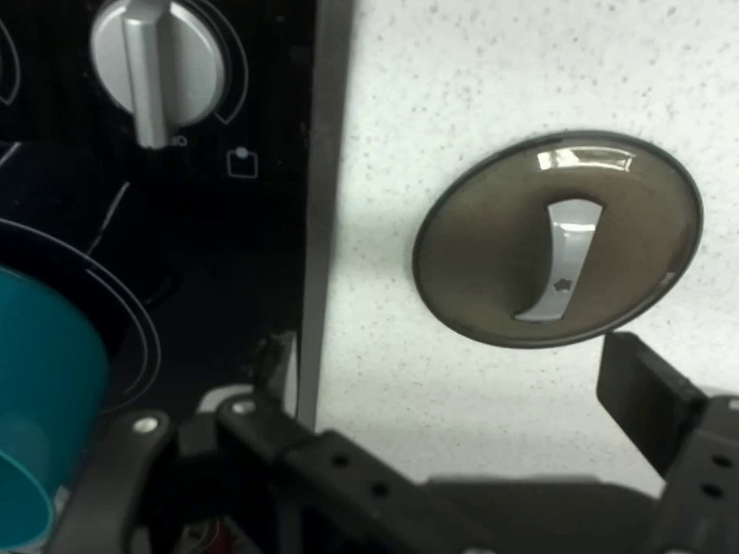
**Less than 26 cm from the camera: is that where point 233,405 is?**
yes

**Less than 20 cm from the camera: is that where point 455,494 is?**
yes

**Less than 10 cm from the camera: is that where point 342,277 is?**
no

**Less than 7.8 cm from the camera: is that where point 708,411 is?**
no

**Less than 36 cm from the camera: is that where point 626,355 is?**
yes

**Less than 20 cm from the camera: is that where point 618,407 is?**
yes

